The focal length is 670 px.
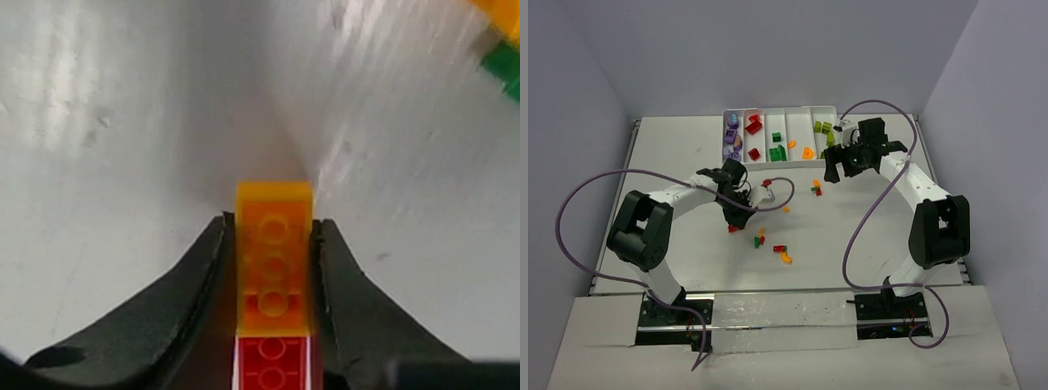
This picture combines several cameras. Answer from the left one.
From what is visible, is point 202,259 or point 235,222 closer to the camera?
point 202,259

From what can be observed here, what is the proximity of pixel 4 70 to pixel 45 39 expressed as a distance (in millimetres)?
12

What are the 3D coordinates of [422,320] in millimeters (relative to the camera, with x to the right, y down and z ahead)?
(46, 36, 190)

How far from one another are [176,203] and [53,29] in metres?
0.05

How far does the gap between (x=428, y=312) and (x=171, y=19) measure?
0.11 meters

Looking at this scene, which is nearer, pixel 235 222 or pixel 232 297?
pixel 232 297

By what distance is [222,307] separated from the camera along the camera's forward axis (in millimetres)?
95

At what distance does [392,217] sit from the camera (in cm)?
16.9

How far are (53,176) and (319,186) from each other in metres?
0.06

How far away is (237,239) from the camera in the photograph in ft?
0.44

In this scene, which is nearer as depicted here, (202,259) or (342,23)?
(202,259)

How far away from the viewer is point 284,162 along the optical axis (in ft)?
0.52

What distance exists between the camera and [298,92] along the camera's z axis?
14.9 cm

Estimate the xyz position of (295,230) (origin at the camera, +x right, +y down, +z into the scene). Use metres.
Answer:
(0.007, 0.007, 0.135)

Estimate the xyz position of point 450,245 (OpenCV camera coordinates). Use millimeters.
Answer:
(51, 14, 176)

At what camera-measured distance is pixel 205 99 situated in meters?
0.15

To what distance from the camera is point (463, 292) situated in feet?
0.60

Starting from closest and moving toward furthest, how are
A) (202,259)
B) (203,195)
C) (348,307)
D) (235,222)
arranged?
(348,307) → (202,259) → (235,222) → (203,195)

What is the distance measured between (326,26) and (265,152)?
3.3cm

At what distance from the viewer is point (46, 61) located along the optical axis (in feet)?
0.47

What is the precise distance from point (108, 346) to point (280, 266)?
3.9 centimetres

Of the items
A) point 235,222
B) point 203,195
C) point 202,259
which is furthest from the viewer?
point 203,195

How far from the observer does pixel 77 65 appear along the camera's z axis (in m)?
0.14
